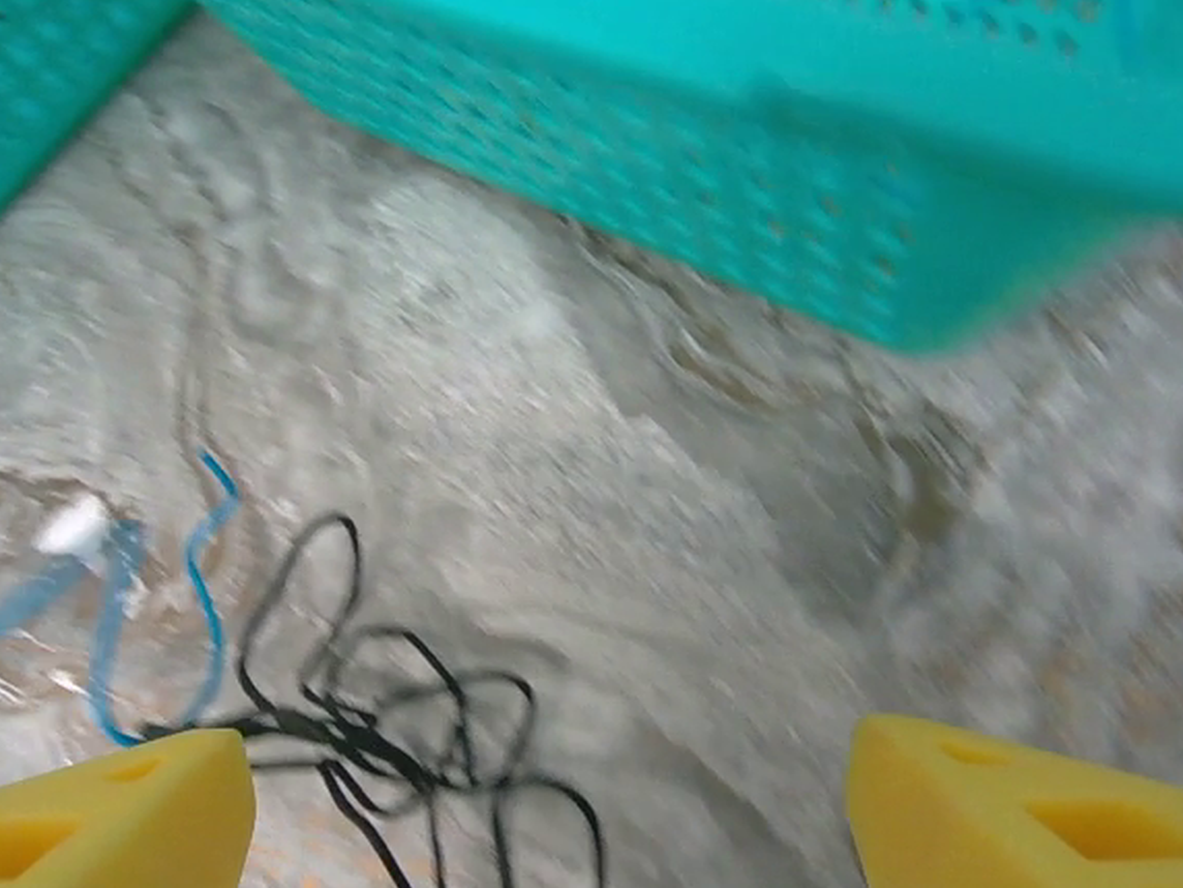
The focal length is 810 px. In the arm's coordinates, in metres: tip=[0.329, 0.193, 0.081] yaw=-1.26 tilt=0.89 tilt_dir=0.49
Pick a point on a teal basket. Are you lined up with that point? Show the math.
Teal basket: at (1, 50)
Going straight down, the gripper lands at: (622, 785)
Error right in the image ~ -0.156 m
Error up in the image ~ 0.190 m
Image right, in the arm's axes = (cos(yaw), sin(yaw)) = (cos(-1.26), sin(-1.26)) = (0.306, -0.952)
Image up, in the arm's axes = (-sin(yaw), cos(yaw)) = (0.952, 0.306)
Move = error right * image right + error up * image up = -0.156 * (0.306, -0.952) + 0.190 * (0.952, 0.306) = (0.133, 0.207) m
Target = tip + move = (0.329, 0.193) + (0.133, 0.207) = (0.462, 0.400) m
Distance to move = sqrt(0.133**2 + 0.207**2) = 0.246 m
Lined up (within 0.02 m)? 0.246 >= 0.02, so no
